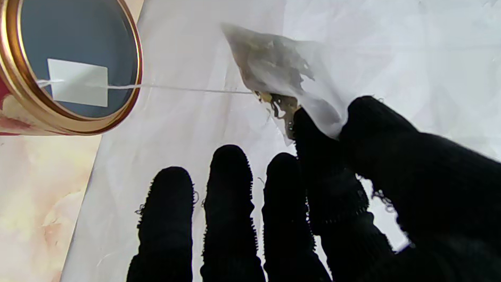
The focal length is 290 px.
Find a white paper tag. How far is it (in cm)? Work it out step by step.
Pixel: (79, 79)
Edges: (74, 103), (80, 63)
Span in pixels = sqrt((80 - 74)**2 + (103 - 63)**2) = 40 px
Real span ~ 2.3 cm
Depth = focal length * real span / span in pixels = 290 * 2.3 / 40 = 16.7 cm
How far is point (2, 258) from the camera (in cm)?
28.0
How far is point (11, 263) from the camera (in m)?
0.288
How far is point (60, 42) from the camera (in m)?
0.149
